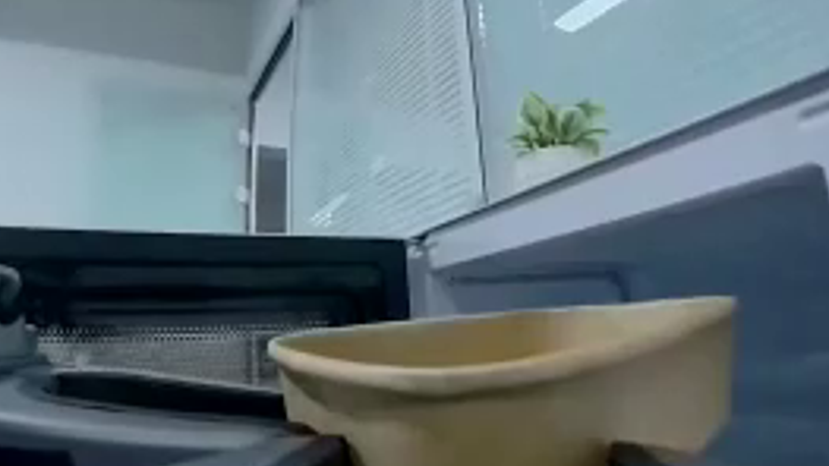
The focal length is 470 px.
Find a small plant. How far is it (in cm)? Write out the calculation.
Pixel: (540, 124)
Opposite edges: (522, 122), (604, 126)
Span in pixels = √((604 − 522)² + (126 − 122)²) = 82 px
True span ≈ 6.1 cm
Distance = focal length × true span ÷ span in pixels = 470 × 6.1 ÷ 82 = 35.0 cm
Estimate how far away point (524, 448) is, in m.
0.085
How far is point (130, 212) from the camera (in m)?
2.081
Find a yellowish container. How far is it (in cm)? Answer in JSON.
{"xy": [477, 426], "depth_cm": 8.4}
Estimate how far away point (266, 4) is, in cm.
233.2
